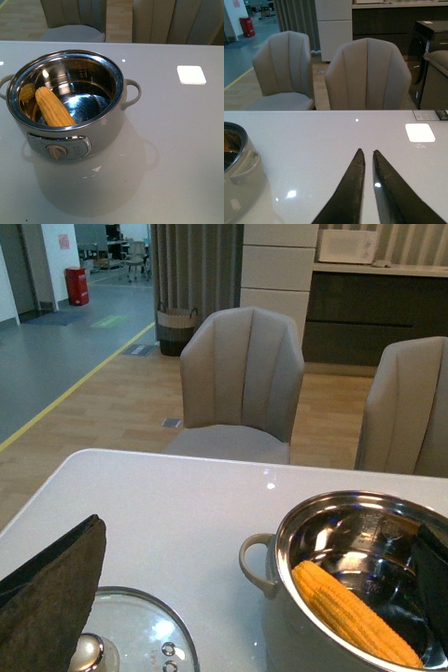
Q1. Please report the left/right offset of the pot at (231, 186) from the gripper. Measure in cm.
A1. 24.6 left

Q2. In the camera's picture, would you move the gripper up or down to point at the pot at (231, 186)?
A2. down

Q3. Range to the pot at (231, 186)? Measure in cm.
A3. 36.1

